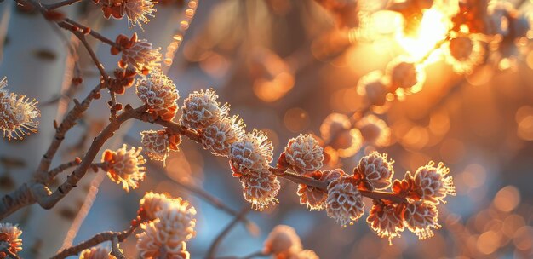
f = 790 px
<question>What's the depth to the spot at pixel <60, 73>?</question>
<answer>28.8 cm</answer>
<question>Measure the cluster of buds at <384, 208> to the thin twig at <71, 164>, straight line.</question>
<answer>8.4 cm</answer>
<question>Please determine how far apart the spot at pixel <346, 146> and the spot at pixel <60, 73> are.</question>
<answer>11.0 cm</answer>
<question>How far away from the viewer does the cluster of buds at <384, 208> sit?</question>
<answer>20.4 cm</answer>
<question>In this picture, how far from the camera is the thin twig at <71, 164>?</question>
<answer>21.1 cm</answer>
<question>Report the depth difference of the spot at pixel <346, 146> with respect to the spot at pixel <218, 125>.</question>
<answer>10.2 cm</answer>
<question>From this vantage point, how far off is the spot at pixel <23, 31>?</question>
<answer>27.6 cm</answer>
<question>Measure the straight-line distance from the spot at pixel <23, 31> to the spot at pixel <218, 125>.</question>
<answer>11.2 cm</answer>
